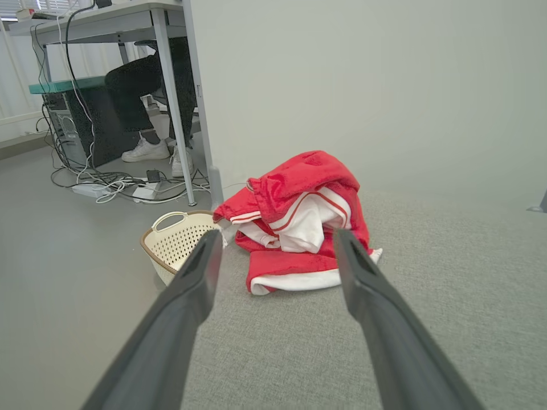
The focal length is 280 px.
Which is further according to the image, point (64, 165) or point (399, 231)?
point (64, 165)

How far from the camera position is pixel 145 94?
1.555m

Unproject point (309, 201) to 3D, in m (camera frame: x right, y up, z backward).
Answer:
(0.037, 0.003, -0.280)

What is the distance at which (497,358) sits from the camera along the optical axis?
7.68 inches

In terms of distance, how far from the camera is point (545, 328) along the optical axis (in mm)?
211

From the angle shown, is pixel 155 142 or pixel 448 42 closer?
pixel 448 42

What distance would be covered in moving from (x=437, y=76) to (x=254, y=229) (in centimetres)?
61.0

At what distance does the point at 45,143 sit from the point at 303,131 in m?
2.322

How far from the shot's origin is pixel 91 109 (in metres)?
1.561

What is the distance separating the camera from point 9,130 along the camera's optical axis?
2004 mm

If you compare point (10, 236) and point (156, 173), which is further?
point (156, 173)

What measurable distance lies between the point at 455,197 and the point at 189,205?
3.230 feet

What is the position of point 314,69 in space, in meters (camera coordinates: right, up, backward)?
(0.109, 0.354, -0.739)

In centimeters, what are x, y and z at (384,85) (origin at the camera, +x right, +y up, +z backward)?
(27.7, 29.8, -69.1)

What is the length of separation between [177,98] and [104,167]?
2.910ft

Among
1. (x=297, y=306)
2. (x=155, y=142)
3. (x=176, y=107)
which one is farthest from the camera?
(x=155, y=142)

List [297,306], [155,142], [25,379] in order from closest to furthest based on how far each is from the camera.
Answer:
[297,306] → [25,379] → [155,142]

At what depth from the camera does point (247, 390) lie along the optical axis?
19.9 cm

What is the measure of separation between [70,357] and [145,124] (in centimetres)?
130.7

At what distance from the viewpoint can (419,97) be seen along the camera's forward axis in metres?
0.671

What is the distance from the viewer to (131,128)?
1.655m

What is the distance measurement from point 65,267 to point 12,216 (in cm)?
60.5

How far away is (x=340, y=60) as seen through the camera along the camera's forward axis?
27.82 inches
